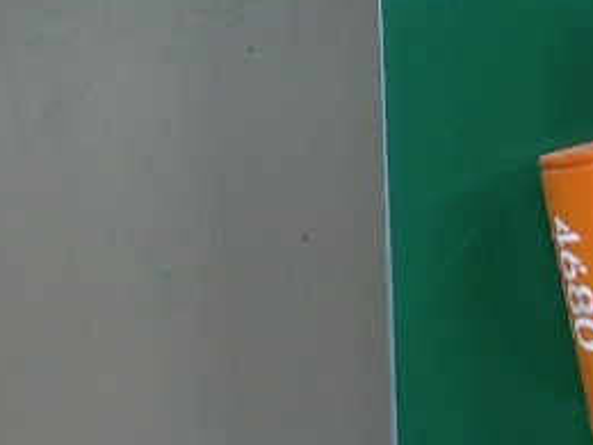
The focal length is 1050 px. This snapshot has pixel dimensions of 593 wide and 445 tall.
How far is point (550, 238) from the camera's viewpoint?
288 millimetres

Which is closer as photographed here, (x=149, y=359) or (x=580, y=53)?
(x=580, y=53)

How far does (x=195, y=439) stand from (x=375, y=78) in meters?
0.143

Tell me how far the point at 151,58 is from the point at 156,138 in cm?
2.8

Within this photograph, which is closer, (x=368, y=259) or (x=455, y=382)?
(x=455, y=382)

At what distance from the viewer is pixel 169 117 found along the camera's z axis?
0.369 meters

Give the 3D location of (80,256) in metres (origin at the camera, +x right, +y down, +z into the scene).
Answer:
(-0.076, 0.012, 0.376)

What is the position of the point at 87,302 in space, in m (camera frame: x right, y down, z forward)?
(-0.074, 0.028, 0.378)

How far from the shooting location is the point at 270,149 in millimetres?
366

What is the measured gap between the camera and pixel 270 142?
0.366m

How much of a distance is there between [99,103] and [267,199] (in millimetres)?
68

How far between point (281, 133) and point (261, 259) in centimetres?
4.5

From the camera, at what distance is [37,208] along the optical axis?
0.376 metres

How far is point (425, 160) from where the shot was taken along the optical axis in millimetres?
288

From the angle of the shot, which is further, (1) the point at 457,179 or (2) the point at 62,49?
(2) the point at 62,49

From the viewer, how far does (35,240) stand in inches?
14.85

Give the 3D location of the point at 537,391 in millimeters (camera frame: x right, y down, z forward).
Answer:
(67, 47, 292)

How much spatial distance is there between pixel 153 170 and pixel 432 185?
0.120 metres

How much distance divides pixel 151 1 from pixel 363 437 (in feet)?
0.556

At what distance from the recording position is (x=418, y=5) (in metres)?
0.284

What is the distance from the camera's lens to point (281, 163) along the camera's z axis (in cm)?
36.6
